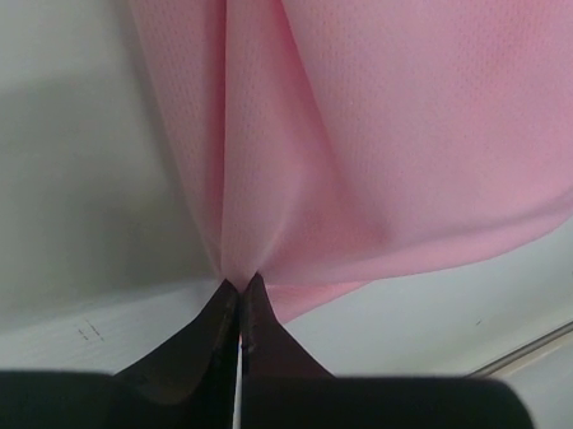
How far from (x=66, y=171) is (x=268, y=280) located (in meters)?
0.062

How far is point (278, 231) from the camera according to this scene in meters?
0.134

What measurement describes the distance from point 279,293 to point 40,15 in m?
0.099

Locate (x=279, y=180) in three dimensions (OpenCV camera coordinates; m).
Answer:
(-0.002, -0.009, 0.126)

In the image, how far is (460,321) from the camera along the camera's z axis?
25.0cm

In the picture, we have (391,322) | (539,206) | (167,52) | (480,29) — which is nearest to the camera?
(167,52)

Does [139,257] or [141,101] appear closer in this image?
[141,101]

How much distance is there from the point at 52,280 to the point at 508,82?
0.132 meters

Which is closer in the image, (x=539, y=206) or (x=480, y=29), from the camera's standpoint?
(x=480, y=29)

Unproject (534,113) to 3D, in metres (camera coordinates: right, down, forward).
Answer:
(0.071, -0.029, 0.148)

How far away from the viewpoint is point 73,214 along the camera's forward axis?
11.8 centimetres

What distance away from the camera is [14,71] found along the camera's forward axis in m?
0.095

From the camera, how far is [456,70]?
12.6 cm

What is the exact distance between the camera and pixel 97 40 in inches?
3.89

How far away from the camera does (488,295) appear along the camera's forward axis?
24.7 cm

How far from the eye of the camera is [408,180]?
0.133 metres

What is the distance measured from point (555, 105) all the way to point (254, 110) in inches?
3.72

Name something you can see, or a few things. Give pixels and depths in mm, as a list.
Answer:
- pink cloth (389, 106): 119 mm
